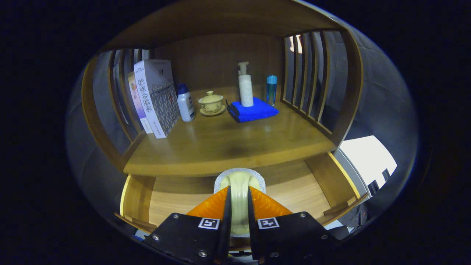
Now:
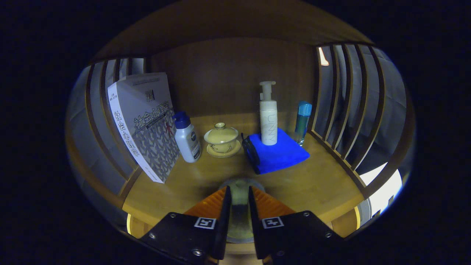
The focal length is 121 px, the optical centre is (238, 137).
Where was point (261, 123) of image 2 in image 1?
[240, 91]
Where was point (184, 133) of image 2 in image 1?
[184, 96]
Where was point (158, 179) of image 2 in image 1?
[162, 134]
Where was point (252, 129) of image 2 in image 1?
[234, 98]
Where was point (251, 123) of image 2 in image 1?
[233, 93]
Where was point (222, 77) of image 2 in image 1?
[210, 61]
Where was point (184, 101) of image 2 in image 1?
[181, 80]
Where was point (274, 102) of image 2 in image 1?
[249, 75]
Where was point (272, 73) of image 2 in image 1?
[247, 57]
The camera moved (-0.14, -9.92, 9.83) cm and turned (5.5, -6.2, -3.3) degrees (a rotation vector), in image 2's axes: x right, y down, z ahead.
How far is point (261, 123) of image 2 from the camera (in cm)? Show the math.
In image 1: (240, 91)
Lens distortion: too large to triangulate
Depth by eye ≈ 28.8 cm
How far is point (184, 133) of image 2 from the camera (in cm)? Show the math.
In image 1: (184, 96)
Lens distortion: too large to triangulate
Depth by eye ≈ 22.9 cm
